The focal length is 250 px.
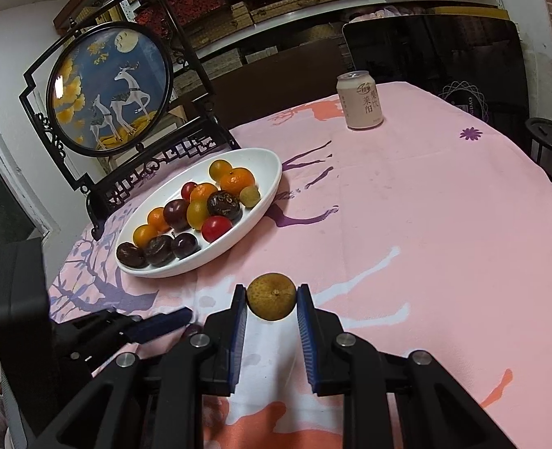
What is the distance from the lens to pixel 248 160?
381mm

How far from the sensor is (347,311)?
0.166 m

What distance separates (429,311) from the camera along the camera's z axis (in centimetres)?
13.9

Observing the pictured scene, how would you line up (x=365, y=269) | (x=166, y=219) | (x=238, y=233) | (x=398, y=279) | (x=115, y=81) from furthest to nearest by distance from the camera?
(x=115, y=81)
(x=166, y=219)
(x=238, y=233)
(x=365, y=269)
(x=398, y=279)

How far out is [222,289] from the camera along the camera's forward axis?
22.8cm

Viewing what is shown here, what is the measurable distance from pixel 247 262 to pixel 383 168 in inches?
7.39

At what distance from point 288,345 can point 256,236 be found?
131 millimetres

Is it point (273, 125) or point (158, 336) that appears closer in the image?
point (158, 336)

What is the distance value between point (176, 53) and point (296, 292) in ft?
1.764

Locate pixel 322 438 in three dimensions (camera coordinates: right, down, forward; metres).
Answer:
(0.028, 0.123, 0.105)

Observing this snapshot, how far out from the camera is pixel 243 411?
0.133 m

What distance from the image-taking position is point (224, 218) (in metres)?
0.261

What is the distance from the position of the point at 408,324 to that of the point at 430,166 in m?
0.189

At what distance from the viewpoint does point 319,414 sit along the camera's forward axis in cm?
11.8

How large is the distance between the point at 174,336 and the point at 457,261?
24.6cm

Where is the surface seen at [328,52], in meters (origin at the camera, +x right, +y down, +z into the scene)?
(0.236, -0.767, 0.920)

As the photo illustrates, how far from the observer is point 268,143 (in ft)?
1.532

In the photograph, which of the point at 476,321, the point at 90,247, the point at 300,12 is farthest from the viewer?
the point at 300,12

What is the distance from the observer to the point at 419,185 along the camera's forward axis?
228 mm

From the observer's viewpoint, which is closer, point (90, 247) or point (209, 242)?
point (209, 242)

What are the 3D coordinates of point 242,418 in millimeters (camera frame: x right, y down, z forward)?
(-21, 128, 129)

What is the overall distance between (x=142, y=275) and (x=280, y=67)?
1102 mm
